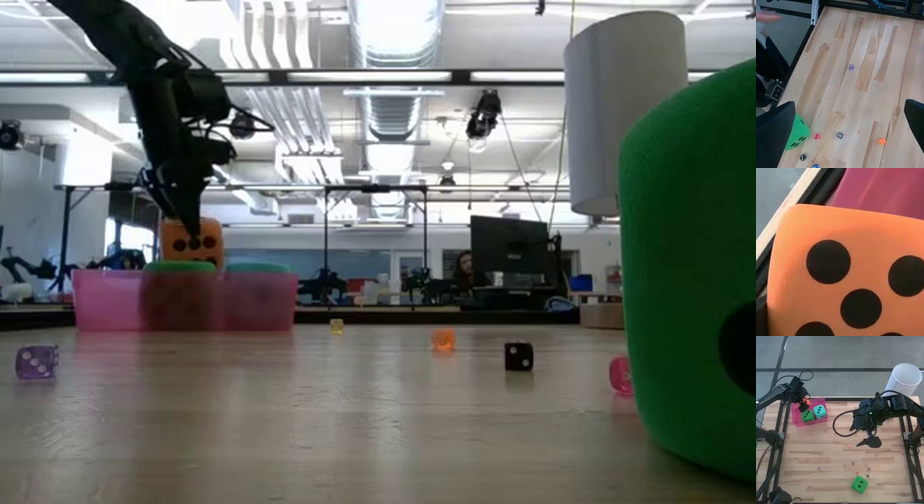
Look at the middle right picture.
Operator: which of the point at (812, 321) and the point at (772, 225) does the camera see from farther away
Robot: point at (772, 225)
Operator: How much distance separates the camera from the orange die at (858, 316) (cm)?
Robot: 9
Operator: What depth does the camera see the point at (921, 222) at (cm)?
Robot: 9
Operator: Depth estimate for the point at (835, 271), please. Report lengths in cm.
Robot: 9
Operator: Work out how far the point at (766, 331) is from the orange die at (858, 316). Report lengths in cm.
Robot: 4
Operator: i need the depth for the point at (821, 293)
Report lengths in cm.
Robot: 9
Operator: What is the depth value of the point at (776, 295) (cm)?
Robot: 9
